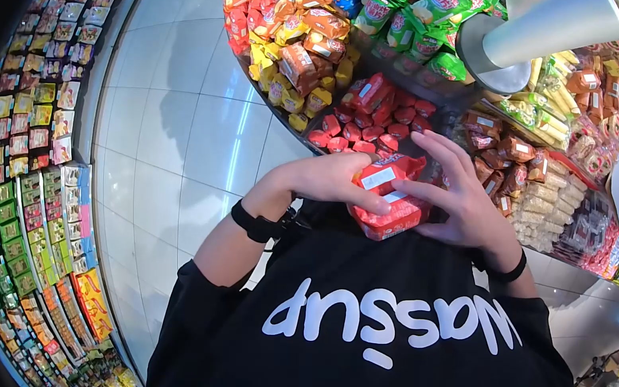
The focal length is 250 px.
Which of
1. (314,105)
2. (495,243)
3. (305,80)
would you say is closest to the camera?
(495,243)

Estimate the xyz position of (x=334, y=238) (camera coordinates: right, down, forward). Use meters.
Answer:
(0.032, 0.057, 0.308)

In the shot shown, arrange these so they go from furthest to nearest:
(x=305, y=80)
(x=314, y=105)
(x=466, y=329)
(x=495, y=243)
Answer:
(x=314, y=105)
(x=305, y=80)
(x=495, y=243)
(x=466, y=329)

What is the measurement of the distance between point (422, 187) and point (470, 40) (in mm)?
325

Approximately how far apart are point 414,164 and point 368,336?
0.207 metres

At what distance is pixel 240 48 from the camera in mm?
636

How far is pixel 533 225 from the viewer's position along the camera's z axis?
554 mm

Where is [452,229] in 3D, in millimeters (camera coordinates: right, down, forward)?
(174, 43, 262)

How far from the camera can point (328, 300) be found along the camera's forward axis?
7.99 inches

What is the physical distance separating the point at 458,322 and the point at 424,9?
44.1 cm

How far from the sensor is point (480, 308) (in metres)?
0.181

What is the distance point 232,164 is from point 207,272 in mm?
4381

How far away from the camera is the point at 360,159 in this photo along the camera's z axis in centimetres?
29.8

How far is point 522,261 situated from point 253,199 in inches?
15.27

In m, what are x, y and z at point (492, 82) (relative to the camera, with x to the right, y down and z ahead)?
(0.331, -0.218, 0.327)

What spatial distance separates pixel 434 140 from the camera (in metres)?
0.244

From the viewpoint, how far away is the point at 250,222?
0.304m

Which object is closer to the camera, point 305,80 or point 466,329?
point 466,329

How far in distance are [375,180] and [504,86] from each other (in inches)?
13.72

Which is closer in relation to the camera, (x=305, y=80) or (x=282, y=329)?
(x=282, y=329)

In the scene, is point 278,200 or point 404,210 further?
point 278,200

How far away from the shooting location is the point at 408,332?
0.549 feet

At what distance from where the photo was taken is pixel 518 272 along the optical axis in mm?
241
